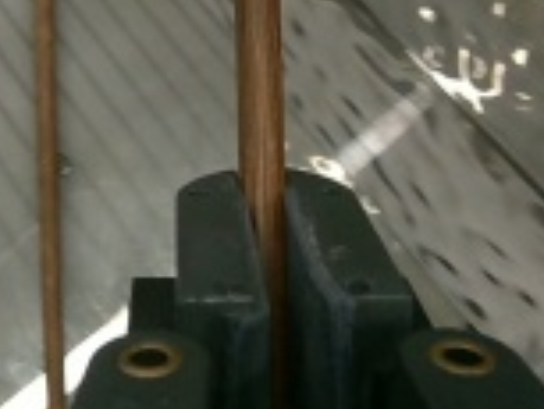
Of the point at column 321, row 129 and the point at column 353, row 30, nearest the camera position is the point at column 353, row 30.
The distance from the camera to the point at column 126, row 48 is 261 millimetres.
The nearer to the camera, of the point at column 30, row 200 and the point at column 524, row 172, is the point at column 524, row 172.
The estimated depth of the point at column 396, row 126 from the camera is 211 millimetres.
